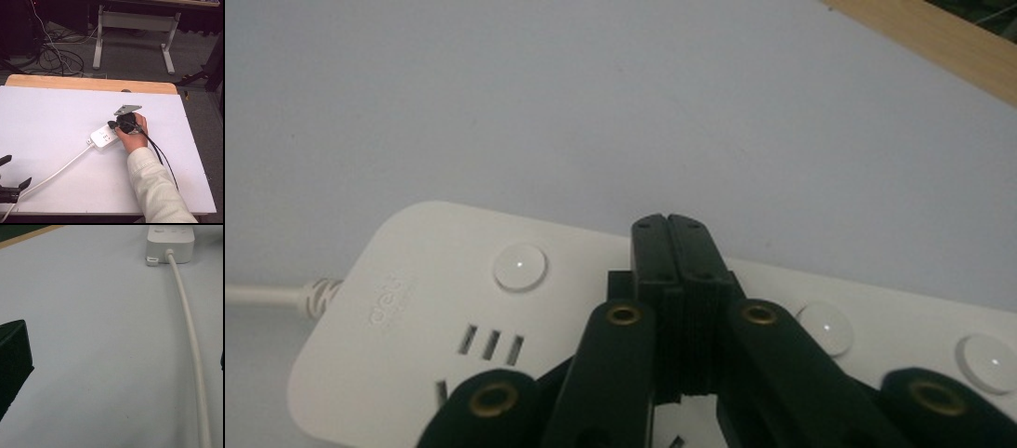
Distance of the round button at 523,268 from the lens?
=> Approx. 112 millimetres
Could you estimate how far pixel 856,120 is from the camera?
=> Approx. 192 millimetres
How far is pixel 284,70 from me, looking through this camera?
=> Approx. 201 millimetres
